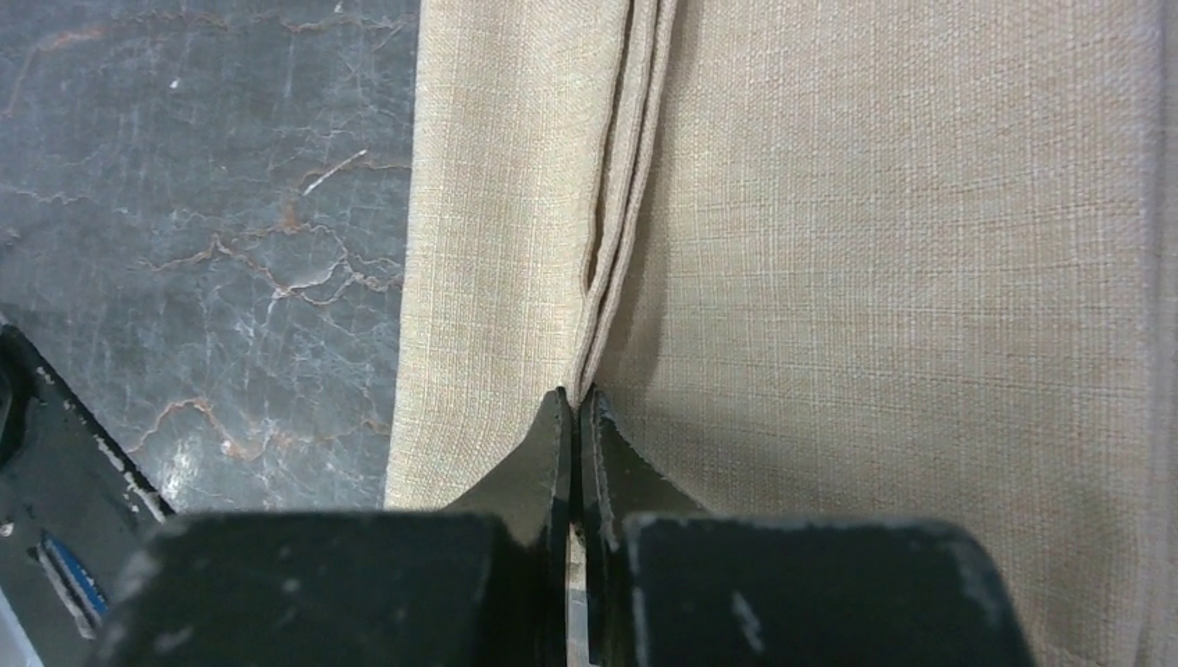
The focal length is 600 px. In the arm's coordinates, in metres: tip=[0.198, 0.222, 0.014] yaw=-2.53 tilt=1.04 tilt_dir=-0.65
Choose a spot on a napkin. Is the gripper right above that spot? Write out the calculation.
Napkin: at (889, 236)
Going straight down, the gripper lands at: (592, 402)
Gap right in the image ≈ 0.071 m
Gap up in the image ≈ 0.035 m
Image right, in the arm's axes = (cos(yaw), sin(yaw)) = (cos(-2.53), sin(-2.53)) = (-0.819, -0.574)
Image up, in the arm's axes = (-sin(yaw), cos(yaw)) = (0.574, -0.819)
Move = gap right · image right + gap up · image up = 0.071 · (-0.819, -0.574) + 0.035 · (0.574, -0.819) = (-0.038, -0.069) m
New position = tip + move = (0.198, 0.222) + (-0.038, -0.069) = (0.160, 0.153) m
Distance to move = √((-0.038)² + (-0.069)²) = 0.079 m
Lined up (within 0.02 m)? 0.079 ≥ 0.02, so no
